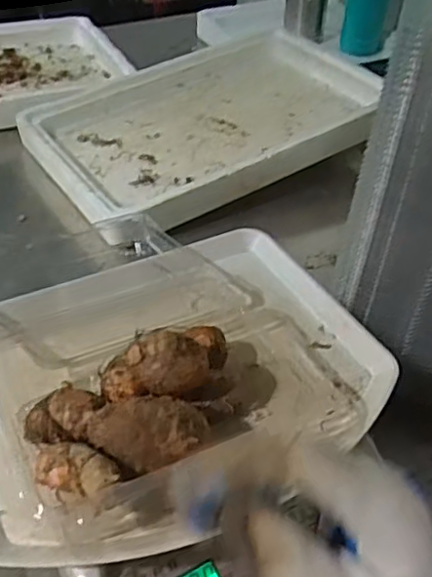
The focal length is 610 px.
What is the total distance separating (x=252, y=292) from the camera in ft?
1.64

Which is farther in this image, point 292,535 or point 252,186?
point 252,186

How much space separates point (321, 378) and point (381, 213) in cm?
13.8

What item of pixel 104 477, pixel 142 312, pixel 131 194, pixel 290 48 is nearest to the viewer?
pixel 104 477

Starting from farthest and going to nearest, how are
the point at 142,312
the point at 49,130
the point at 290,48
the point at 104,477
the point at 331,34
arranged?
the point at 331,34 → the point at 290,48 → the point at 49,130 → the point at 142,312 → the point at 104,477

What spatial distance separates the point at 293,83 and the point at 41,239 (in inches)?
19.28

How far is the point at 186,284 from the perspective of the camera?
19.44 inches

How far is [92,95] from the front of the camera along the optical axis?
93.4 cm

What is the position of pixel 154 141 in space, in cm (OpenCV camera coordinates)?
(-8.6, -20.4, 86.1)

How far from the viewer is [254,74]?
3.279 ft

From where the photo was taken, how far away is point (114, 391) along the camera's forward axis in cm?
37.3

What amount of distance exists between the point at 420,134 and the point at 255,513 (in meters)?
0.32

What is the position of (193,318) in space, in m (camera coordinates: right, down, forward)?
(-0.017, 0.024, 0.472)

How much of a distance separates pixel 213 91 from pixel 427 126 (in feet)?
1.92

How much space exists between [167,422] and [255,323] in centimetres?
15.9

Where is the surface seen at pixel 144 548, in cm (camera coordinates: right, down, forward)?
(-3.8, 13.8, 31.7)

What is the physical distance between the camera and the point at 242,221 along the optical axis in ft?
2.85

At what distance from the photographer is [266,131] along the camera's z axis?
878 millimetres

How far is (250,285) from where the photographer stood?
504 millimetres

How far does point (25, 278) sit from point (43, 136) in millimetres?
263

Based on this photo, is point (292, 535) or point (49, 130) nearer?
point (292, 535)

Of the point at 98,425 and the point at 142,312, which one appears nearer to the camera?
the point at 98,425

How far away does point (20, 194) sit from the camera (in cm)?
79.7
